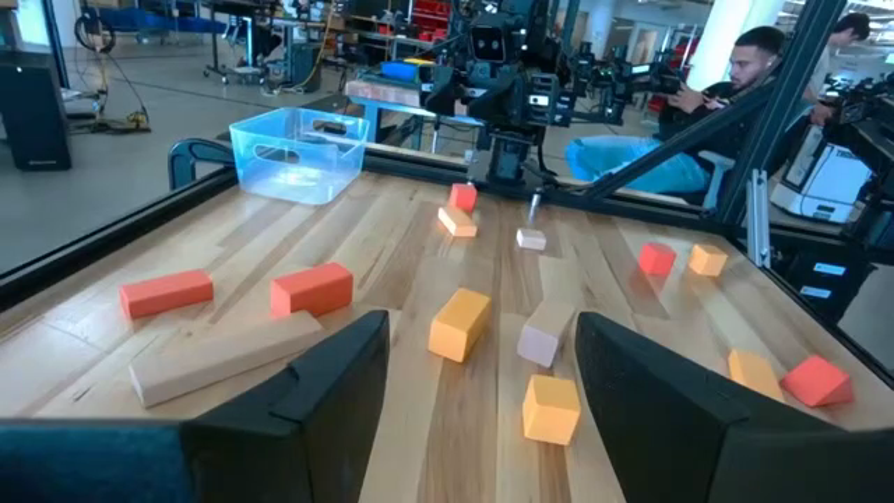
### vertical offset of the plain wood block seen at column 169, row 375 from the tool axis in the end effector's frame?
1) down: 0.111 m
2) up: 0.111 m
1

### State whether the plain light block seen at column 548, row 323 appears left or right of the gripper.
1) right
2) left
1

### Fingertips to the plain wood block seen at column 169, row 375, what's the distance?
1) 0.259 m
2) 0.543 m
1

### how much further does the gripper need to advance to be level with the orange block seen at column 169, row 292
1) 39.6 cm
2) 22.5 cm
2

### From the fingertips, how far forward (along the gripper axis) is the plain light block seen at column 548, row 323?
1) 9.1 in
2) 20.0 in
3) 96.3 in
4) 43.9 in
1

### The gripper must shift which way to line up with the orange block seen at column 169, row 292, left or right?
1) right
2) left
2

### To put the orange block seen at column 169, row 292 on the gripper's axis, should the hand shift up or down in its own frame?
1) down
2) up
1

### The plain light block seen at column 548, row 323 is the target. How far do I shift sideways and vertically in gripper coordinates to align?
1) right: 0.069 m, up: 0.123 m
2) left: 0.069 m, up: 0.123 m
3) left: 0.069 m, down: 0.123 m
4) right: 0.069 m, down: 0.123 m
4

